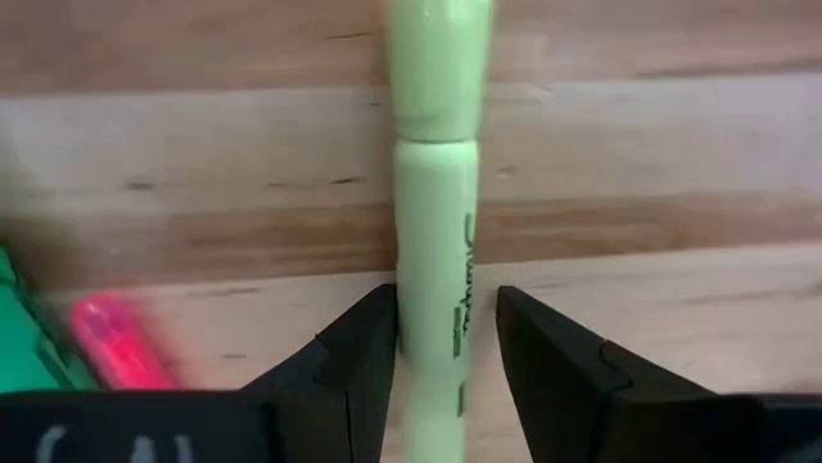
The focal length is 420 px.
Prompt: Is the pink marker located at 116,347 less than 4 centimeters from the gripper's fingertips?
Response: No

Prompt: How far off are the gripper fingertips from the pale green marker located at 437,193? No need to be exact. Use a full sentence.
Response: Distance from the claw tips to the pale green marker located at 437,193 is estimated at 4 centimeters.

